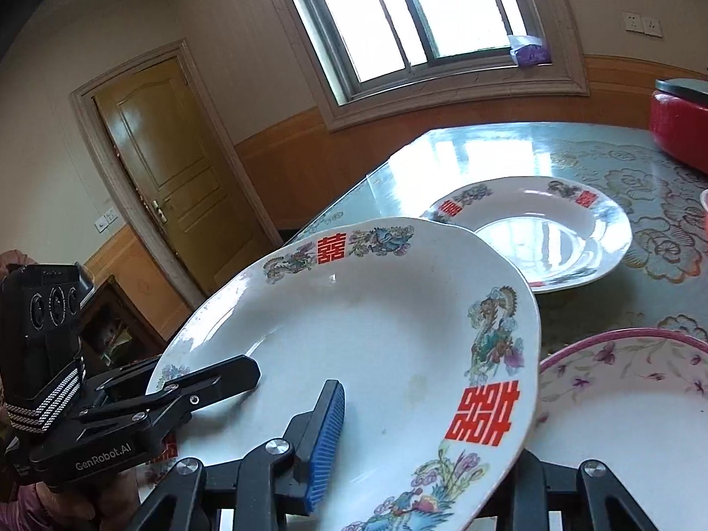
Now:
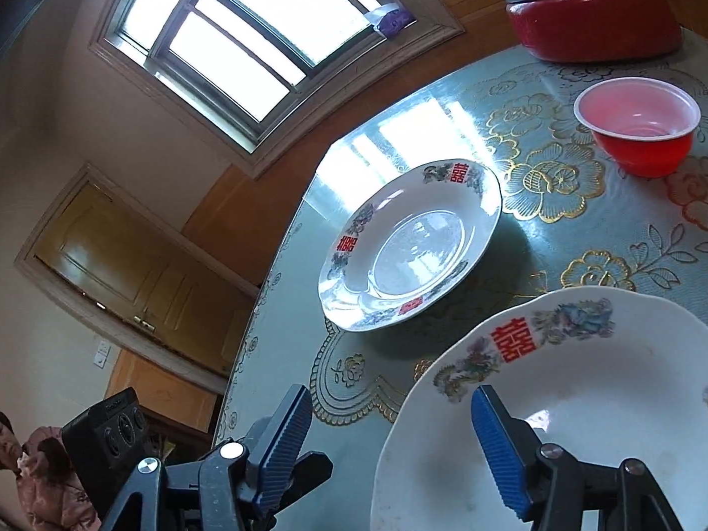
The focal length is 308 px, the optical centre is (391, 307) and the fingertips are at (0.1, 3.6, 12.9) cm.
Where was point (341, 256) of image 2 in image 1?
[441, 216]
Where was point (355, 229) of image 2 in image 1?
[463, 200]
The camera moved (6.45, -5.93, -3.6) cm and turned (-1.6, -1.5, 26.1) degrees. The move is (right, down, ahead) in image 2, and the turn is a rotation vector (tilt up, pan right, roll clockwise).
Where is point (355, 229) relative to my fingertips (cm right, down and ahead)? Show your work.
Same point in image 1: (463, 200)
Lens distortion: too large to triangulate
Estimated depth ≈ 34.5 cm
Right of the camera ≈ -4.1 cm
Down from the camera ≈ -9.0 cm
Offset = (right, down, depth) - fingertips = (-4.1, -9.0, 34.5) - (0.1, 3.6, 12.9) = (-4.2, -12.6, 21.6) cm
Would the fingertips close on that exact spot? no
